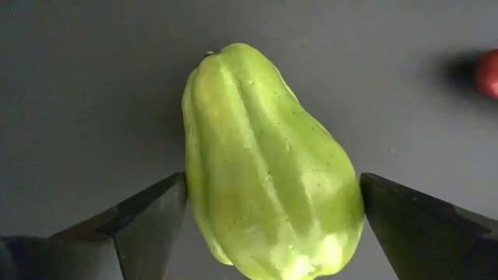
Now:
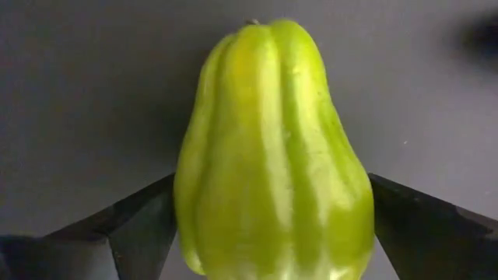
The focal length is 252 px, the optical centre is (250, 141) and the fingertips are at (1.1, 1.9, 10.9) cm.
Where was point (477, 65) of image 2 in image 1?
[454, 92]
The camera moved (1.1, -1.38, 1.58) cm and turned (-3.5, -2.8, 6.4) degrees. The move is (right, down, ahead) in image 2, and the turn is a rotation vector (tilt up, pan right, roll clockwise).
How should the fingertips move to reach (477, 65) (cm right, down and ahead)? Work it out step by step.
In image 1: (454, 92)
Lens distortion: small
Without the rotation = (454, 92) rotated by (3.5, 2.8, -6.4) degrees = (471, 49)
Shift in y = 49 - 65 = -16 px
Pixels from centre = 49 - 141 = -92 px
Depth = (focal length · move down - pixels from centre · move ahead) / shift = (252 · (-1.38) - (-92) · 1.58) / (-16) = (-347.76 - (-145.36)) / (-16) = -202.4 / (-16) = 12.7 cm
Right of the camera = (x - centre x) · depth / focal length = (477 - 250) · 12.7 / 252 = 11.4 cm
Down from the camera = (y - centre y) · depth / focal length = (65 - 141) · 12.7 / 252 = -3.8 cm
Offset = (right, down, depth) - fingertips = (11.4, -3.8, 12.7) - (1.1, 1.9, 10.9) = (10.3, -5.7, 1.8) cm
Between the fingers? no
